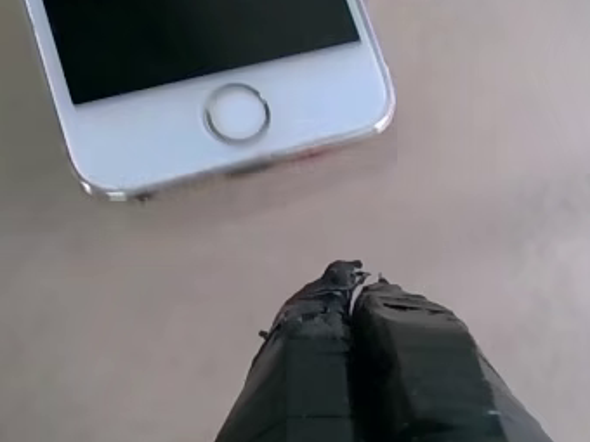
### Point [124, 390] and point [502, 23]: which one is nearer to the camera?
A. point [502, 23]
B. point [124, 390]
B

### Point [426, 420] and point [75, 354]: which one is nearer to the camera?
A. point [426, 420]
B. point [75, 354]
A

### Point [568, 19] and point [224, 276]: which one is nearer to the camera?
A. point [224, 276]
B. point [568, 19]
A

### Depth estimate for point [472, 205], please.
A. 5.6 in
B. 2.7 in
A

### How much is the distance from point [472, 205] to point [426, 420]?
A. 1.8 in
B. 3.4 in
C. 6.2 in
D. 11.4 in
B

